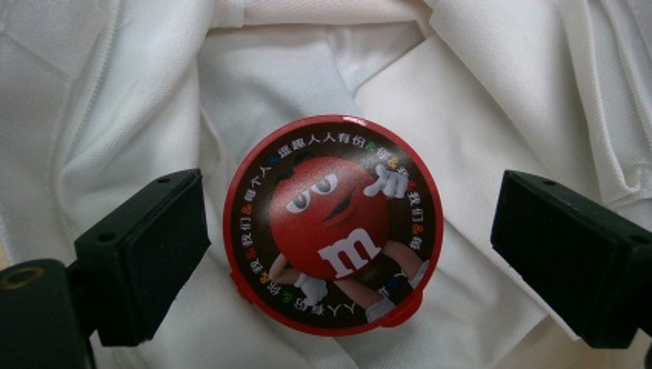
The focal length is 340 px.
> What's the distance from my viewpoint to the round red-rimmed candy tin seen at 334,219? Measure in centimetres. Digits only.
9.5
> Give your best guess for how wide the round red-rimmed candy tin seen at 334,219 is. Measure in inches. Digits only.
2.5
